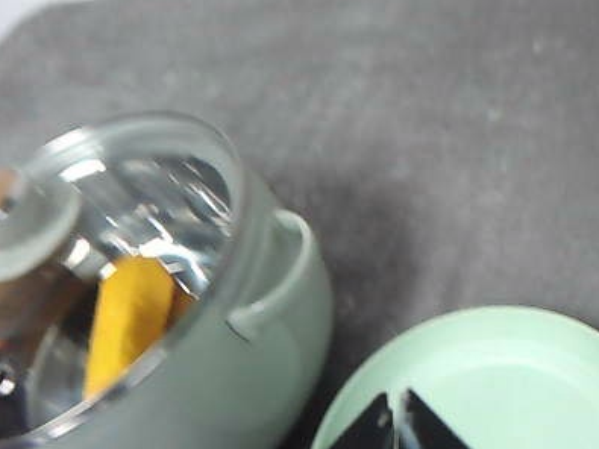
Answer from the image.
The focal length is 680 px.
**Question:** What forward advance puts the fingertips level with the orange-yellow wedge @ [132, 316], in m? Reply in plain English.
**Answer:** 0.277 metres more.

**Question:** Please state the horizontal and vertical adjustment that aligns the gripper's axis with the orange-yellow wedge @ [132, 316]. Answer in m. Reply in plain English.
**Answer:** Shift 0.165 metres to the left and 0.106 metres down.

